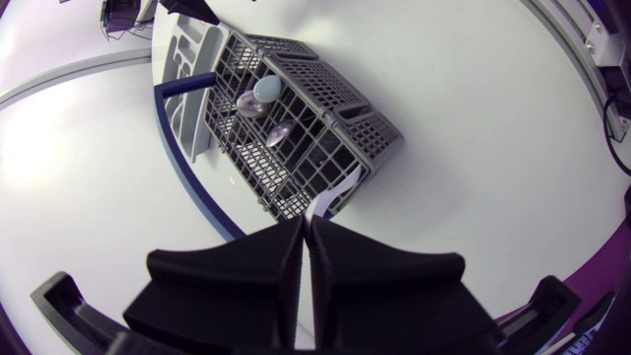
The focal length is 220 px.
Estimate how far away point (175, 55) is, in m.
0.476
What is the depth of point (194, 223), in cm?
67.3
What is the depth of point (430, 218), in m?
0.263
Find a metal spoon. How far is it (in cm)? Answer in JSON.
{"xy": [281, 131], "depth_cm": 19.0}
